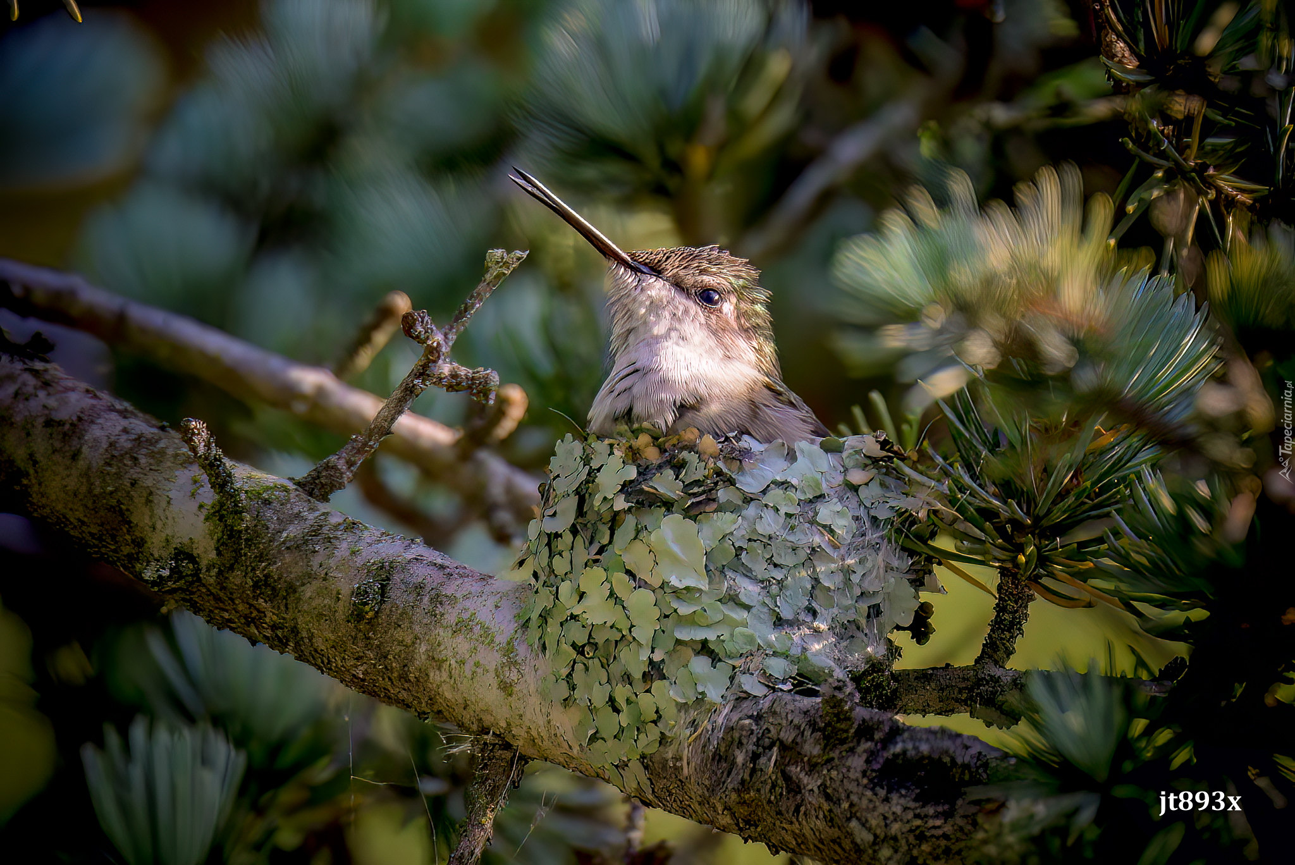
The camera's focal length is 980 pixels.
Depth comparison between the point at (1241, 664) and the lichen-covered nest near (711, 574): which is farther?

the lichen-covered nest near (711, 574)

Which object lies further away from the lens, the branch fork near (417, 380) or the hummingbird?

the hummingbird

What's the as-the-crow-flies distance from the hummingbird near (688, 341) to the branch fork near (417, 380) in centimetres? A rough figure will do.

about 4 cm

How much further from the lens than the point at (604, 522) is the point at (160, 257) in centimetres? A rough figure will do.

about 4 cm

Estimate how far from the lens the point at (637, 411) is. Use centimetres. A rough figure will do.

about 11 cm

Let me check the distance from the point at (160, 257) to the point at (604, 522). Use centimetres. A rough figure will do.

about 8 cm

